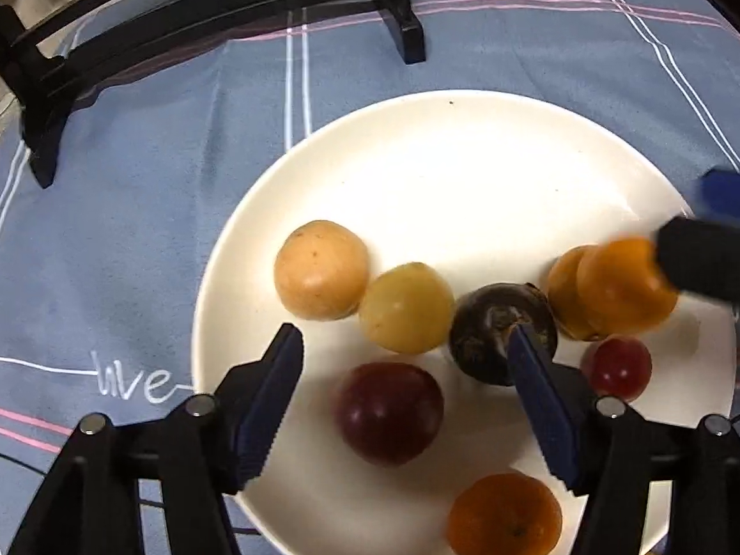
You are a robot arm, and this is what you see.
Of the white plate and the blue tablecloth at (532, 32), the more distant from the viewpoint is the blue tablecloth.
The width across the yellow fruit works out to 3.7 centimetres.
